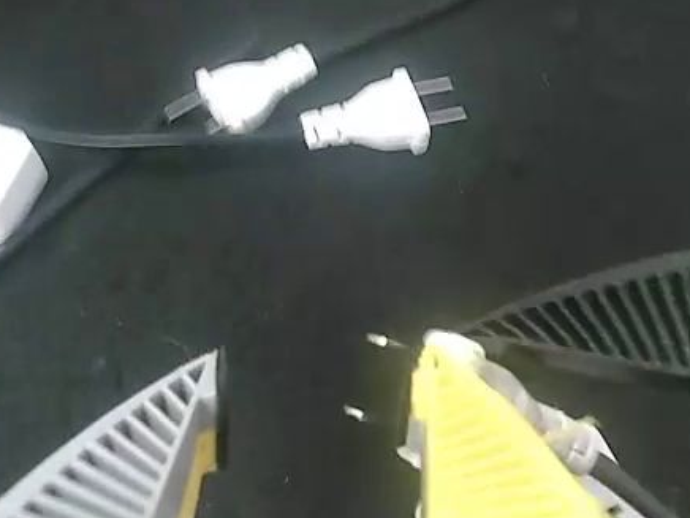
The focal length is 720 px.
Give me the depth of point (361,330).
A. 20.2 centimetres
B. 9.4 centimetres
A. 20.2 centimetres
Depth to point (247,148), please.
A. 97.3 centimetres
B. 22.3 centimetres
C. 46.5 centimetres
D. 10.6 centimetres
B. 22.3 centimetres
What's the distance from my viewpoint to point (326,48)?
A. 23.9 centimetres
B. 14.6 centimetres
A. 23.9 centimetres
Checking: how far is point (242,251) from point (320,247)?
A. 2.3 centimetres
B. 4.3 centimetres
A. 2.3 centimetres
Point (37,7) is how far from the camera?
A. 5.5 centimetres
B. 11.4 centimetres
C. 50.2 centimetres
D. 24.0 centimetres
D. 24.0 centimetres
Please report the distance between the lens and point (242,251).
A. 20.9 centimetres
B. 14.4 centimetres
A. 20.9 centimetres
